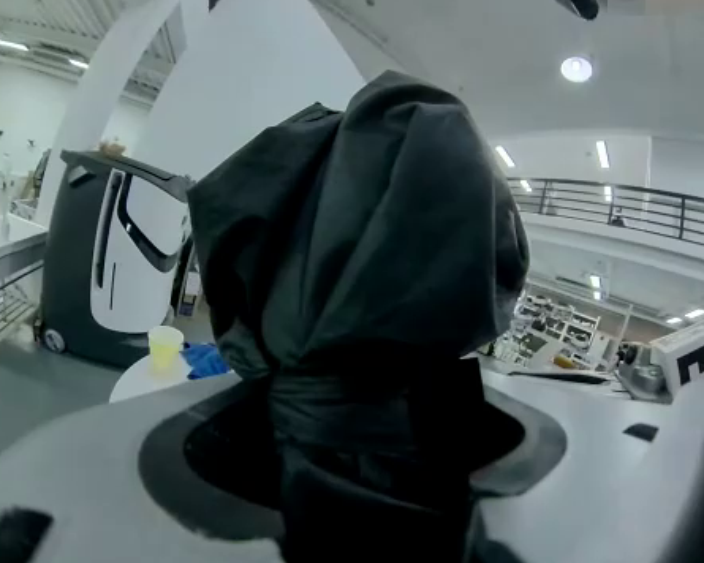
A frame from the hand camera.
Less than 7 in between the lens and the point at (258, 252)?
Yes
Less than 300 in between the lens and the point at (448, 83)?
Yes
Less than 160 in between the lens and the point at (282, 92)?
Yes
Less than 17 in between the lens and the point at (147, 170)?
No
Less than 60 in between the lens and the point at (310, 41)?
No
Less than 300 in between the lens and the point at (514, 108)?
Yes
